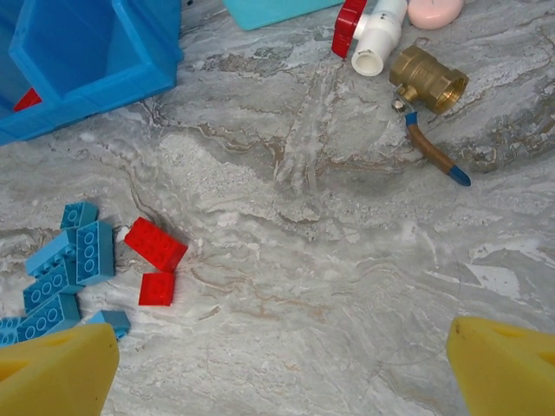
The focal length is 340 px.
**Dragging the mouse pointer from the blue lego at column 95, row 242 to the PVC ball valve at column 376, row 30 in this image, which way would it move, right or left?**
Right

**Suppose the camera faces due south. Is the blue lego at column 95, row 242 on the east or west side of the brass fitting?**
East

**If the gripper moves right in the camera's view, relative to the PVC ball valve is it heading toward it or away from it?**
Toward it

**Pushing the brass fitting from its left side in the image, would it travel toward the edge or the middle of the photo?**
The edge

